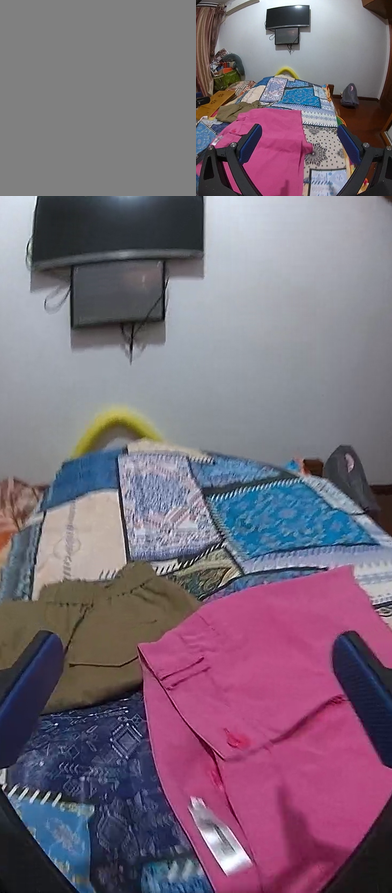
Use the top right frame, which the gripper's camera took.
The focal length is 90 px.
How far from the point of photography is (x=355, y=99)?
51.50 inches

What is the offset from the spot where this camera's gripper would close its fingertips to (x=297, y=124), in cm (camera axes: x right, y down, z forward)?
(0.6, 8.0, 27.4)

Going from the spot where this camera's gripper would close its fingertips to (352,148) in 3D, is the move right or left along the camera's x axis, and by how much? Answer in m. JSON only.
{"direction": "right", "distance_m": 0.049}

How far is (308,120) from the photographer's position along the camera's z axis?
1.401ft

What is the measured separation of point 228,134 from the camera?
0.264 meters

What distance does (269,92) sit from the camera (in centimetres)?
72.2

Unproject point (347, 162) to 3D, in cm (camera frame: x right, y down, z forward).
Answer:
(18.8, 23.0, 23.2)

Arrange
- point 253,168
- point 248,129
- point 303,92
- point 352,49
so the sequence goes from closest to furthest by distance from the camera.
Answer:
1. point 253,168
2. point 248,129
3. point 303,92
4. point 352,49

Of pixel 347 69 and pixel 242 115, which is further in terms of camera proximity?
pixel 347 69

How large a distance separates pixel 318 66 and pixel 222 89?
1850 millimetres

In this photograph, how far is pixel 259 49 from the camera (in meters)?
1.468

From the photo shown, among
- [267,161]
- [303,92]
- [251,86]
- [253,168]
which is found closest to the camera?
[253,168]

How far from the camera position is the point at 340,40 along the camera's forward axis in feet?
4.004

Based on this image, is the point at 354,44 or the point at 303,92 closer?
the point at 303,92

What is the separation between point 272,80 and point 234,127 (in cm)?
58.9

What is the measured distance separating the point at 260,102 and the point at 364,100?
207.3 centimetres

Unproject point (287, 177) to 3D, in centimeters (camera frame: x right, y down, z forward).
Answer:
(-2.2, 20.9, 17.9)

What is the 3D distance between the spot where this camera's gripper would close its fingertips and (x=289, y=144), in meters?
0.176

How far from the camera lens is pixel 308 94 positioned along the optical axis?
0.615m

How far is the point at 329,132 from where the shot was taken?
0.375 metres

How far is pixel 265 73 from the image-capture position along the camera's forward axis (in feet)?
5.499

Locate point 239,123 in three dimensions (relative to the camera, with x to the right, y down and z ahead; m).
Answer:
(-0.243, 0.109, 0.348)

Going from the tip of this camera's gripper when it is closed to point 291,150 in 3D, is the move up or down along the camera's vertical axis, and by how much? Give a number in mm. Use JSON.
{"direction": "down", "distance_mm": 124}

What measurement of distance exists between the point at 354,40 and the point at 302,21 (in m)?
0.962

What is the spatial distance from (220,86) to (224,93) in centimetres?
87.6

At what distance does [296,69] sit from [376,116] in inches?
67.36

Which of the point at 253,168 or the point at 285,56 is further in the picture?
the point at 285,56
